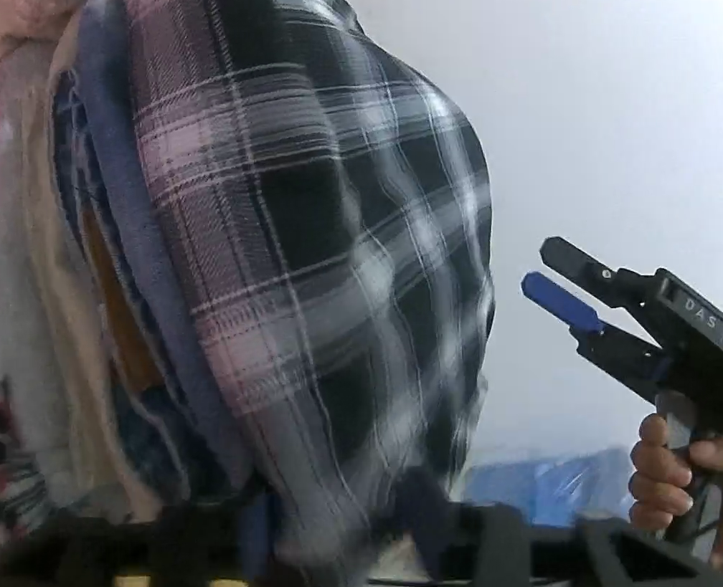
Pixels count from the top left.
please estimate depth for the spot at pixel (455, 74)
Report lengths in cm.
99.8
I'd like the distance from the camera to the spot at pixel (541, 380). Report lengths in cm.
112.3
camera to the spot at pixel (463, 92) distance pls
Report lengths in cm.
100.7
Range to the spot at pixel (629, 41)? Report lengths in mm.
845
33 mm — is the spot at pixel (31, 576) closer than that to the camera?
No.
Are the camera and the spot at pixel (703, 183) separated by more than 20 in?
Yes.
